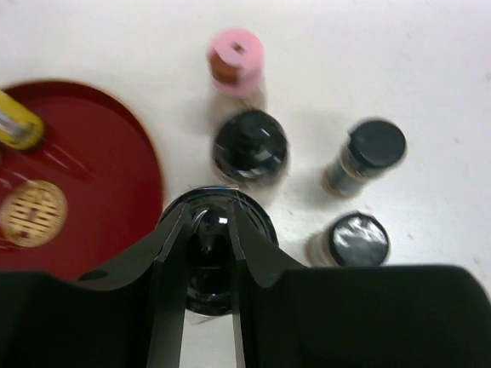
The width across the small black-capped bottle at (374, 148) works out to 4 centimeters.
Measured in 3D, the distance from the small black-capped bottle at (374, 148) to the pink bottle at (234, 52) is 13 centimeters.
